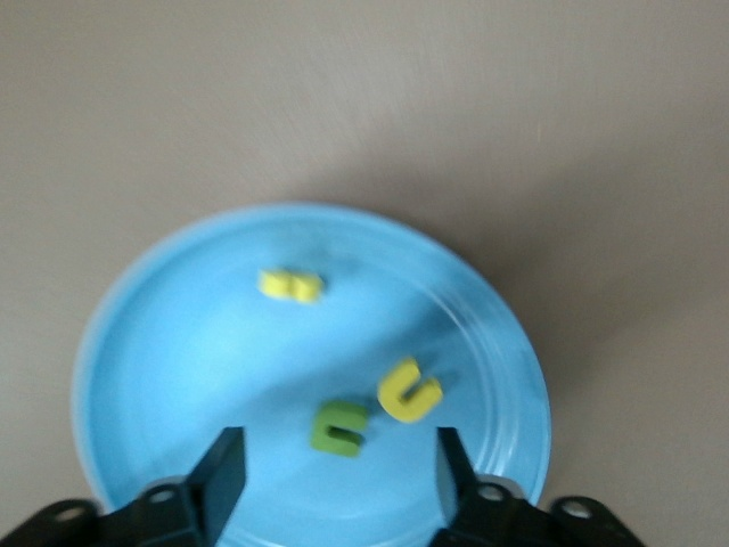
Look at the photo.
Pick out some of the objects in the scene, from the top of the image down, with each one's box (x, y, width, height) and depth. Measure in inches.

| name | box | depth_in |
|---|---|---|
| blue plate | [74, 204, 476, 343] | 7.7 |
| yellow foam letter | [259, 270, 64, 33] | 6.9 |
| yellow foam letter | [378, 358, 65, 65] | 7.6 |
| green foam letter | [310, 400, 58, 57] | 7.8 |

